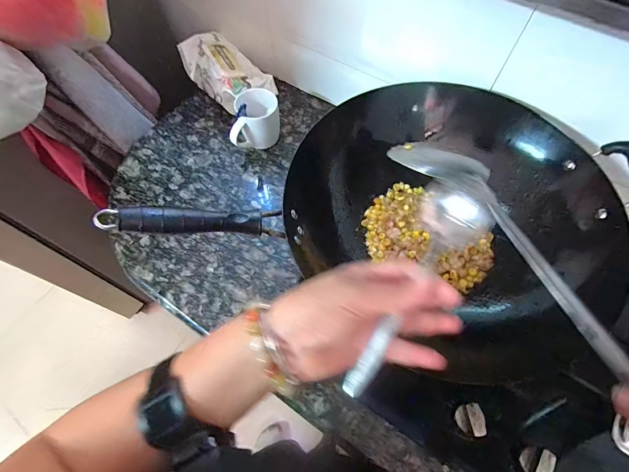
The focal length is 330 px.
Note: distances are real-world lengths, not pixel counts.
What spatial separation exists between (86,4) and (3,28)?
10.1 cm

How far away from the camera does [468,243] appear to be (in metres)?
0.50

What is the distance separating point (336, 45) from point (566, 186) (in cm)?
52.6

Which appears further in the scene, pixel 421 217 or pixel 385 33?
pixel 385 33

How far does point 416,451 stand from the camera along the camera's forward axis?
46.4 centimetres

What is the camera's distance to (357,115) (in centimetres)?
48.9

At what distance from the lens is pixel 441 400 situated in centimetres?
48.3

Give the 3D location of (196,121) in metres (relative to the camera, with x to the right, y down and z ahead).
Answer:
(-0.263, -0.256, 0.739)

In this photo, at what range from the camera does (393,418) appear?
1.586 ft

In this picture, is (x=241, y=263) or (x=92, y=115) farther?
(x=92, y=115)

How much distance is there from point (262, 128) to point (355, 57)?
270 mm

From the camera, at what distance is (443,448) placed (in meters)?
0.46

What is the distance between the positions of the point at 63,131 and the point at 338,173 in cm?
53.2

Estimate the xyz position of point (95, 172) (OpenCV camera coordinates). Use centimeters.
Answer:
(-46.7, -13.7, 70.8)

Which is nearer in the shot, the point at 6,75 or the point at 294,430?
the point at 6,75

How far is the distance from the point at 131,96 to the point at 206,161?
0.23 m

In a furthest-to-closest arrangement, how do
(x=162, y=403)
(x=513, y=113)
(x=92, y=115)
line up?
(x=92, y=115) → (x=513, y=113) → (x=162, y=403)

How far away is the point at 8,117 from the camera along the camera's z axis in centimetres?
44.4

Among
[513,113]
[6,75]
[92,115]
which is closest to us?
[6,75]

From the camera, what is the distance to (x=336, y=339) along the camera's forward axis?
0.23 m

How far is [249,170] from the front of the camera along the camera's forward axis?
67.8 centimetres

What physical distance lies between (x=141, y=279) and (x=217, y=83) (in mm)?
425

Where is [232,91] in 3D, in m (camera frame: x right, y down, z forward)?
(-0.169, -0.298, 0.686)
